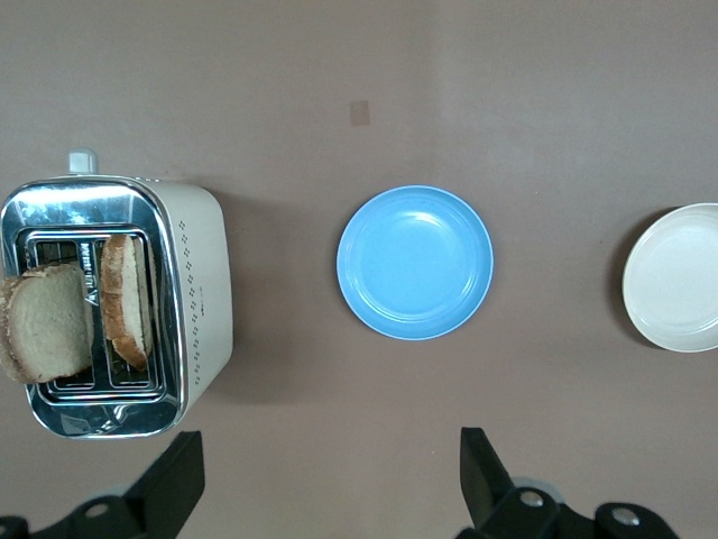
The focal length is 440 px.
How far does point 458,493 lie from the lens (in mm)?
633

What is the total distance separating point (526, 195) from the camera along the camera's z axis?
0.561 meters

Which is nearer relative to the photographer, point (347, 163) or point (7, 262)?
point (7, 262)

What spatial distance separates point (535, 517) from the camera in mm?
97

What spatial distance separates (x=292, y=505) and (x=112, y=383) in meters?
0.350

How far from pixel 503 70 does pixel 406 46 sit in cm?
12.3

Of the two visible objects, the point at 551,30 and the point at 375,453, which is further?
the point at 375,453

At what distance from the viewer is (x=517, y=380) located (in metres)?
0.604

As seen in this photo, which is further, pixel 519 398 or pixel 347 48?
pixel 519 398

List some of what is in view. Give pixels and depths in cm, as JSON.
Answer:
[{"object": "beige plate", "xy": [679, 277], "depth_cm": 56.4}, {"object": "toaster", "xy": [196, 303], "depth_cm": 43.8}, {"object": "blue plate", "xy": [414, 262], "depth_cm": 56.7}]

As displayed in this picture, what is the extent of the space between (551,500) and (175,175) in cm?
55.8

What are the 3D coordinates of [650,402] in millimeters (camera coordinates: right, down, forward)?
(409, 182, 612)

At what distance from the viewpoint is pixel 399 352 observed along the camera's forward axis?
0.594m

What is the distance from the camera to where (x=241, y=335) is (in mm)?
587

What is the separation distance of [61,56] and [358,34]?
36.2 centimetres

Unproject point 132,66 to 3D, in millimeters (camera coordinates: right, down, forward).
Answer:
(-281, -254, 527)

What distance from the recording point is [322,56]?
1.734 feet

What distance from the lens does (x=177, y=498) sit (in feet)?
0.422
